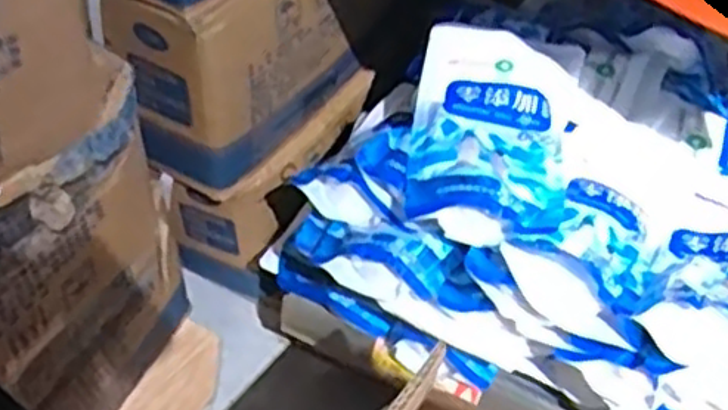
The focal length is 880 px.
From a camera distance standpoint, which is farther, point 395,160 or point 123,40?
point 123,40

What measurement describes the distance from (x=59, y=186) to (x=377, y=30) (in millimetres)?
432

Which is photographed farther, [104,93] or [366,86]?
[366,86]

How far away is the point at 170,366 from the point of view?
82.6 cm

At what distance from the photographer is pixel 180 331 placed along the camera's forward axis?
33.36 inches

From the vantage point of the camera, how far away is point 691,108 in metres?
0.676

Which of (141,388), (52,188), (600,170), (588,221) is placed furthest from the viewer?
(141,388)

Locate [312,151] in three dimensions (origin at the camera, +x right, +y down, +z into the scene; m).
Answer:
(-0.047, -0.050, 0.809)

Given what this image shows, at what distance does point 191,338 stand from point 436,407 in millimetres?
344

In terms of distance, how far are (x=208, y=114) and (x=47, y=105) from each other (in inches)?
7.47

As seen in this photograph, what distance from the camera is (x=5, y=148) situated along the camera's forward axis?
50.1 cm

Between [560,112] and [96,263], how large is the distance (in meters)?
0.361

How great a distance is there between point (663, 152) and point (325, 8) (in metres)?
0.292

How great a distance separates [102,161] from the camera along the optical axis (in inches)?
21.99

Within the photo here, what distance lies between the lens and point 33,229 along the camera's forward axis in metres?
0.547

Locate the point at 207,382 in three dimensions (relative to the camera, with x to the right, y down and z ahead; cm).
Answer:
(-14.6, 16.6, 82.2)

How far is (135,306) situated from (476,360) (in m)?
0.293

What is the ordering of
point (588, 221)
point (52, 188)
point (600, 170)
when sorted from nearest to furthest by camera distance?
point (52, 188), point (588, 221), point (600, 170)

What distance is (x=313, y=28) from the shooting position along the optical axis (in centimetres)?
71.9

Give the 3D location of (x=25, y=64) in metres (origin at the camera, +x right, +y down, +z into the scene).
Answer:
(-0.181, -0.076, 0.475)

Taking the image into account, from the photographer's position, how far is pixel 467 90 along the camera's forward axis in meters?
0.638

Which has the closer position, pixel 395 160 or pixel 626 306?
pixel 626 306

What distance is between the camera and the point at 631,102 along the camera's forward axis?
666 millimetres
